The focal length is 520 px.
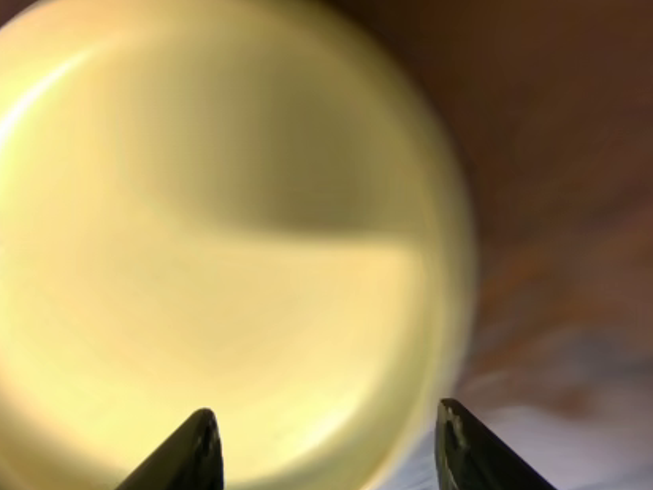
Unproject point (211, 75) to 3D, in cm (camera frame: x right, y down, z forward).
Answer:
(-3.8, -5.6, 17.1)

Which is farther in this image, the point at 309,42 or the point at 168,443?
the point at 309,42

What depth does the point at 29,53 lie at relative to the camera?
0.168m

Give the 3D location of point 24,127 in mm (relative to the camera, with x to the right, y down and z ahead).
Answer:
(-105, -41, 177)

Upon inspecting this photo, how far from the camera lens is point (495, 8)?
161 mm

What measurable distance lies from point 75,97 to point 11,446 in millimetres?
124

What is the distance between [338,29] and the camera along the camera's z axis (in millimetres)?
167

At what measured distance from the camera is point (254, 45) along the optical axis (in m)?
0.168

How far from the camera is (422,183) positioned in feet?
0.543

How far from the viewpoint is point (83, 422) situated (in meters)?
0.182

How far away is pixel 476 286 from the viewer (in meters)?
0.167

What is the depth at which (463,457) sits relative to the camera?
0.076 metres

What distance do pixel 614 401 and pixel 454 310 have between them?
5.8 cm

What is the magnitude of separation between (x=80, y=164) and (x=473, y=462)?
16.3cm

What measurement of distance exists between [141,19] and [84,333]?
110 mm

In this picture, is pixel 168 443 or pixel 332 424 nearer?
pixel 168 443

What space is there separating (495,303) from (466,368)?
23 mm

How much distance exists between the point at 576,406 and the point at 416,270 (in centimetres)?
6.8

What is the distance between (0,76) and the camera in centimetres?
16.9

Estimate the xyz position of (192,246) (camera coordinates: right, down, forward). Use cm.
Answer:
(-4.6, 0.1, 17.6)
